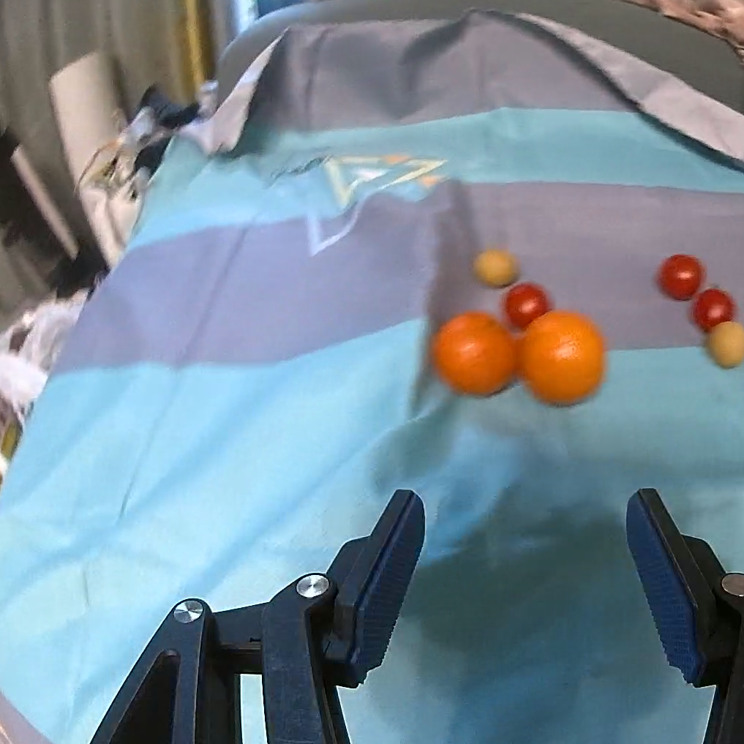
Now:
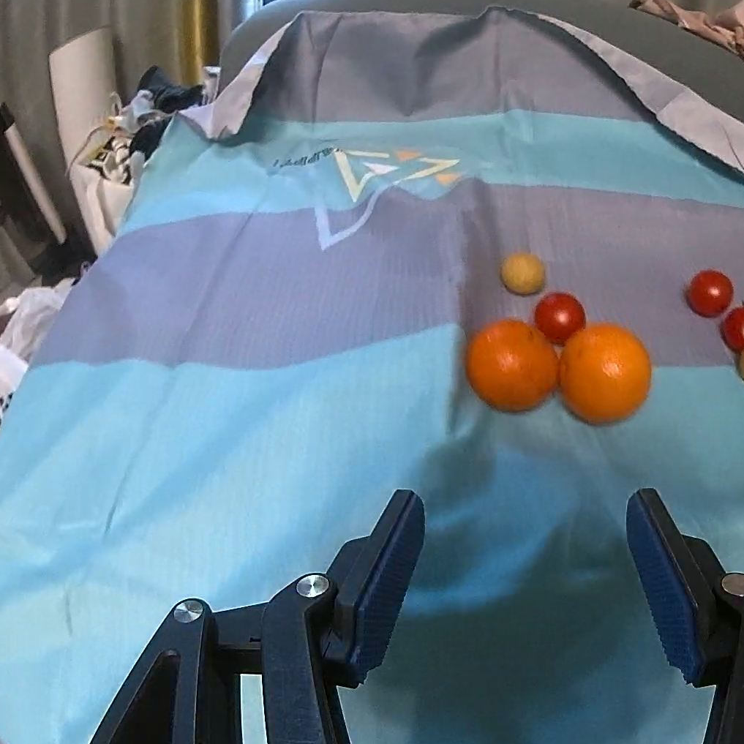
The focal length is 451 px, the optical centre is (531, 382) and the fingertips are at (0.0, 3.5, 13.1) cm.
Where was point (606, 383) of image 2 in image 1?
[559, 367]
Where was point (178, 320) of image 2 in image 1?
[183, 326]
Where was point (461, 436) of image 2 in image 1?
[421, 418]
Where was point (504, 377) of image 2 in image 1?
[464, 364]
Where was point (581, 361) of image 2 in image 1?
[535, 347]
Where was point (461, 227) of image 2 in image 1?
[434, 228]
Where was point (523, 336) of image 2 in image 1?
[483, 326]
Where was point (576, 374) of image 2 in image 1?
[530, 359]
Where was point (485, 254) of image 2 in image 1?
[458, 252]
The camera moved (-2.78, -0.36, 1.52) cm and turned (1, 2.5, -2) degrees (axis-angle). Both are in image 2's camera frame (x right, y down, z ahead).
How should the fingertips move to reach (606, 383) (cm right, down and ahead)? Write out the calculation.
In image 1: (559, 367)
Lens distortion: small
Without the rotation = (559, 367) rotated by (-1, -2.5, 2) degrees = (540, 376)
Shift in x = 540 − 606 = -66 px
Pixels from centre = 540 − 531 = 9 px
Depth = (focal length × move right − pixels from centre × move ahead) ÷ shift = (451 × (-2.78) − 9 × 1.52) ÷ (-66) = (-1253.78 − 13.68) ÷ (-66) = -1267.46 ÷ (-66) = 19.2 cm
Right of the camera = (x − centre x) × depth ÷ focal length = (606 − 531) × 19.2 ÷ 451 = 3.2 cm
Down from the camera = (y − centre y) × depth ÷ focal length = (383 − 382) × 19.2 ÷ 451 = 0.0 cm
From the fingertips = (right, down, depth) − fingertips = (3.2, 0.0, 19.2) − (0.0, 3.5, 13.1) = (3.2, -3.5, 6.1) cm
Between the fingers? no
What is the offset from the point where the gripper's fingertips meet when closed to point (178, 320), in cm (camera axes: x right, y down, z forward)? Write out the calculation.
In image 1: (183, 326)
Lens distortion: too large to triangulate
Depth ≈ 21.2 cm
Right of the camera ≈ -21.5 cm
Down from the camera ≈ -3.8 cm
From the fingertips = (right, down, depth) − fingertips = (-21.5, -3.8, 21.2) − (0.0, 3.5, 13.1) = (-21.5, -7.3, 8.1) cm
Between the fingers? no
